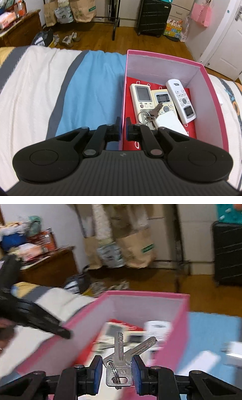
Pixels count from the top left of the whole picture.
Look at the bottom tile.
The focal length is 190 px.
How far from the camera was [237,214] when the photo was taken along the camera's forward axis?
108.6cm

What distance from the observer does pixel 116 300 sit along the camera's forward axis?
18.26 inches

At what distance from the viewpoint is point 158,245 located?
178.9cm

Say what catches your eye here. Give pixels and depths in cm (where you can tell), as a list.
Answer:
- nightstand (47,264): 119.0 cm
- box (170,324)
- clothes rack (79,218): 181.0 cm
- black suitcase (233,252): 123.5 cm
- white charger (240,351): 29.2 cm

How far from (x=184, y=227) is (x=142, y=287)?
0.664m

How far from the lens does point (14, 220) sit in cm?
124.0

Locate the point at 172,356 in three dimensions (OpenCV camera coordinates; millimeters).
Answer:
(89, 92, 303)

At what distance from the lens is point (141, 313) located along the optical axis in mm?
439

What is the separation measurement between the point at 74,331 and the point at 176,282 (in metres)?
1.167

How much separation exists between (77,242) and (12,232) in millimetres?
840

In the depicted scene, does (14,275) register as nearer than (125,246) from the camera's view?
Yes

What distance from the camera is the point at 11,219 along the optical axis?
1218mm

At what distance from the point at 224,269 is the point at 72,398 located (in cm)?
157.3

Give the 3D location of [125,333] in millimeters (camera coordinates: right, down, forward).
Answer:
(10, 74, 430)

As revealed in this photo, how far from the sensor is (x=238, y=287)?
4.487 feet

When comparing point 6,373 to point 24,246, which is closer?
point 6,373

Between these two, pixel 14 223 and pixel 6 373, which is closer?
pixel 6 373

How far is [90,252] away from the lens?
5.922 ft
